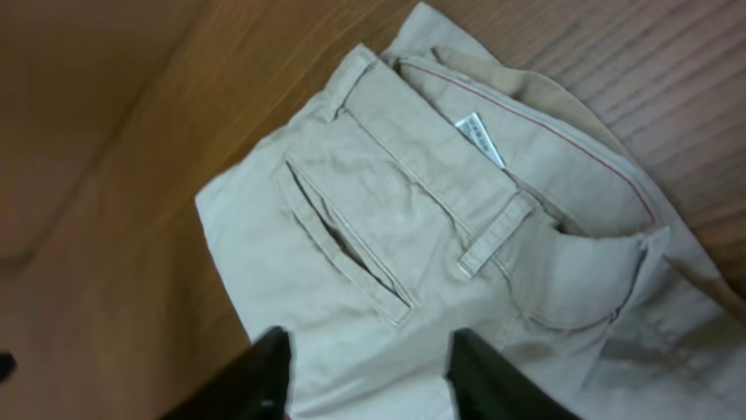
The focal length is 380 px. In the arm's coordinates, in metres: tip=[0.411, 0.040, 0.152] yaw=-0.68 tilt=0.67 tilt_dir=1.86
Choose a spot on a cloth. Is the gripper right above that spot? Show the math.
Cloth: at (387, 243)
Spot straight below the gripper: (506, 256)
Gap right in the picture ≈ -0.072 m
Gap up in the picture ≈ 0.003 m
Picture right, in the arm's axes = (cos(yaw), sin(yaw)) = (cos(-0.68), sin(-0.68)) = (0.778, -0.629)
Picture up, in the arm's axes = (-sin(yaw), cos(yaw)) = (0.629, 0.778)
Move = gap right × picture right + gap up × picture up = -0.072 × (0.778, -0.629) + 0.003 × (0.629, 0.778) = (-0.054, 0.048) m
Goal = tip + move = (0.411, 0.040) + (-0.054, 0.048) = (0.357, 0.088) m
Length of the move = √((-0.054)² + 0.048²) = 0.072 m
Lined up (within 0.02 m)? 0.072 ≥ 0.02, so no
